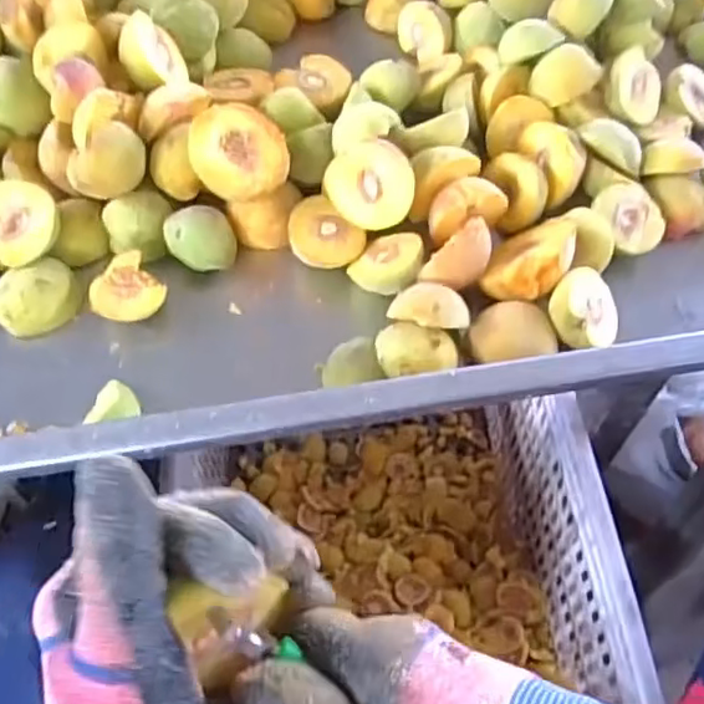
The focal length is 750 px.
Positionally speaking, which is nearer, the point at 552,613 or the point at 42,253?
the point at 42,253

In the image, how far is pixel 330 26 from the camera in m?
0.775

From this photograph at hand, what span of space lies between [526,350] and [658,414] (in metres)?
0.319

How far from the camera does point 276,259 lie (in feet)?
1.938

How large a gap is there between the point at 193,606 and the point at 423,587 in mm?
534

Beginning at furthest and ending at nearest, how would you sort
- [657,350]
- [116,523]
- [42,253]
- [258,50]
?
[258,50], [42,253], [657,350], [116,523]

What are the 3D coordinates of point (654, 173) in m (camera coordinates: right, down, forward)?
(0.239, -0.141, 0.592)

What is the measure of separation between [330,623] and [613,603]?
15.44 inches

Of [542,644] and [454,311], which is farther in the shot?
[542,644]

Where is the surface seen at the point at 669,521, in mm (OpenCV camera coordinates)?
(270, 144, 638)

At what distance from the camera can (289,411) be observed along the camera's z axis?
445 millimetres

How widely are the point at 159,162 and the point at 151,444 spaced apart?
0.790 ft

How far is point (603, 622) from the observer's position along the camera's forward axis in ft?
1.947

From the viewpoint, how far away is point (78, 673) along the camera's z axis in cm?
21.6

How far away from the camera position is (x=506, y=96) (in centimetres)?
62.1

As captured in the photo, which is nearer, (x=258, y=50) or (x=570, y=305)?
(x=570, y=305)

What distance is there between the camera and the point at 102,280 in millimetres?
533

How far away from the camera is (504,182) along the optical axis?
0.580 meters

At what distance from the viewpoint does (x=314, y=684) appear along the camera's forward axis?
23.7 cm

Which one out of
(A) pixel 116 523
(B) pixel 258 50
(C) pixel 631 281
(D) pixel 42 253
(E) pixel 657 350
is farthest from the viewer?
(B) pixel 258 50

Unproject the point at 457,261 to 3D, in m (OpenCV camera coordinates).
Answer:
(0.073, -0.063, 0.522)

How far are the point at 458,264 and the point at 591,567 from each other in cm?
27.9

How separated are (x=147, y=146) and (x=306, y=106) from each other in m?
0.131
